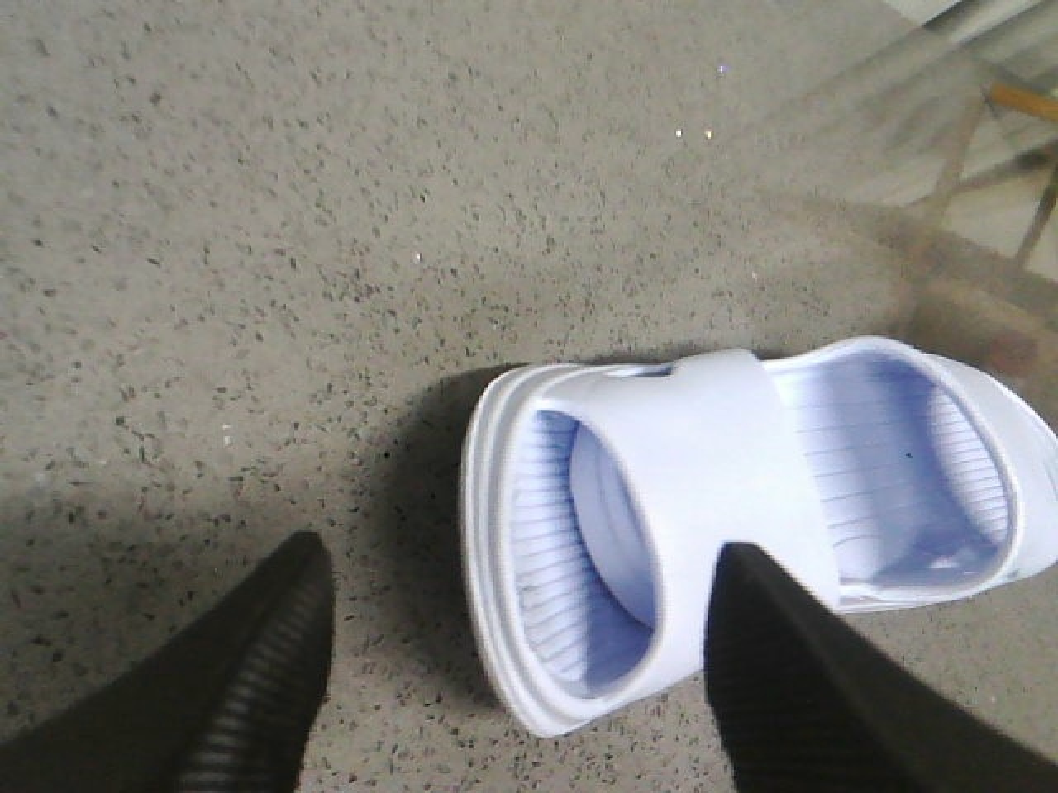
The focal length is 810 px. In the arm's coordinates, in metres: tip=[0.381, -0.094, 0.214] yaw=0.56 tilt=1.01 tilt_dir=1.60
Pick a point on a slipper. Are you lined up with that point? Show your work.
Slipper: at (886, 471)
Spot straight below the gripper: (237, 652)
Gap right in the picture ≈ 0.220 m
Gap up in the picture ≈ 0.082 m
Picture right, in the arm's axes = (cos(yaw), sin(yaw)) = (cos(0.56), sin(0.56)) = (0.847, 0.531)
Picture up, in the arm's axes = (-sin(yaw), cos(yaw)) = (-0.531, 0.847)
Move = gap right × picture right + gap up × picture up = 0.220 × (0.847, 0.531) + 0.082 × (-0.531, 0.847) = (0.143, 0.186) m
Target = tip + move = (0.381, -0.094) + (0.143, 0.186) = (0.524, 0.092) m
Length of the move = √(0.143² + 0.186²) = 0.235 m
Lined up (within 0.02 m)? 0.235 ≥ 0.02, so no
